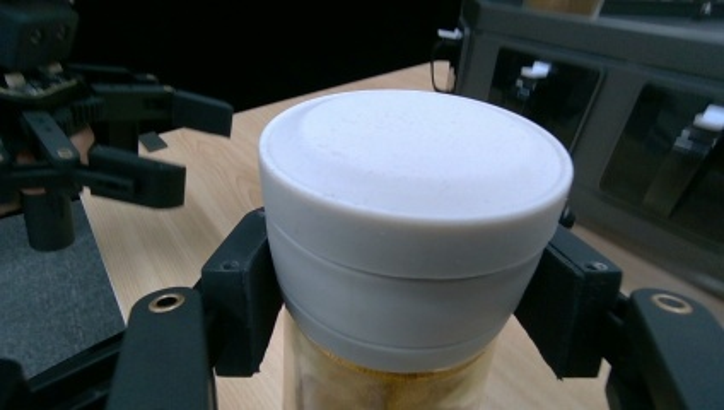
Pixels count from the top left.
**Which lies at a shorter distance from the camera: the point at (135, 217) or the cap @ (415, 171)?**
the cap @ (415, 171)

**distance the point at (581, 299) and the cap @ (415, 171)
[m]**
0.040 m

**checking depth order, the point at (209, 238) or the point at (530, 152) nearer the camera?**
the point at (530, 152)

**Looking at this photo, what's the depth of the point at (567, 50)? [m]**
0.246 m

